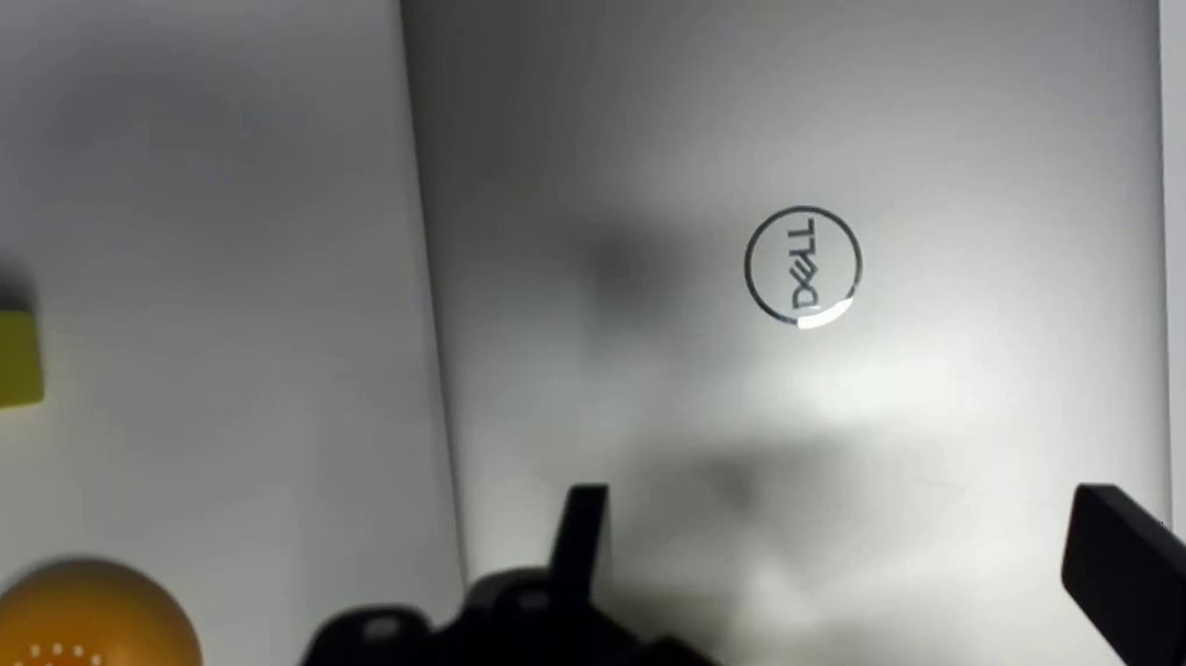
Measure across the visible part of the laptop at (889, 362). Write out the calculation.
True span: about 21.8 cm
Edge pixels: (444, 362), (1165, 362)
Span in the image = 1165 - 444 = 721 px
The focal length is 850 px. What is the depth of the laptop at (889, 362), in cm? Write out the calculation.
Depth = focal length * true span / span in the image = 850 * 21.8 / 721 = 25.7 cm
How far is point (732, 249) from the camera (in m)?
0.250
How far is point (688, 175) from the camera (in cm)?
24.7
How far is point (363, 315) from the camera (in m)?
0.262
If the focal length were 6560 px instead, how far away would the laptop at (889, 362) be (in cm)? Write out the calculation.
Depth = focal length * true span / span in the image = 6560 * 21.8 / 721 = 198.3 cm
